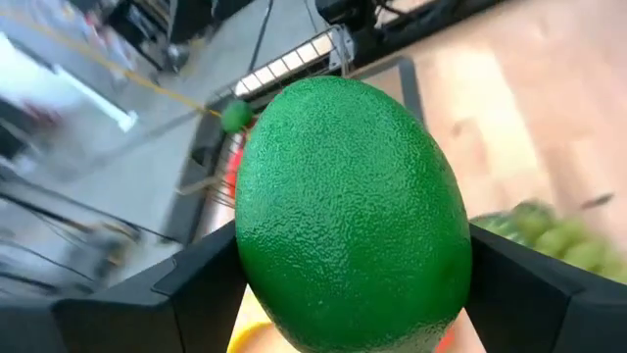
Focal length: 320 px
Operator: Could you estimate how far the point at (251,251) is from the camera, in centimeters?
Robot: 7.9 cm, roughly.
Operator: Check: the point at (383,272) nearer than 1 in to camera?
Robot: nope
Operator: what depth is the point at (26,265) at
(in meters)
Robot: Estimated at 2.536 m.
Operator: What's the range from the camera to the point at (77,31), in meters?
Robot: Close to 4.457 m.
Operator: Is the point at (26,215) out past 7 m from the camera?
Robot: nope
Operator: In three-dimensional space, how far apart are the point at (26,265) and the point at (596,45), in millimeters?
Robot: Best guess: 3537 mm.
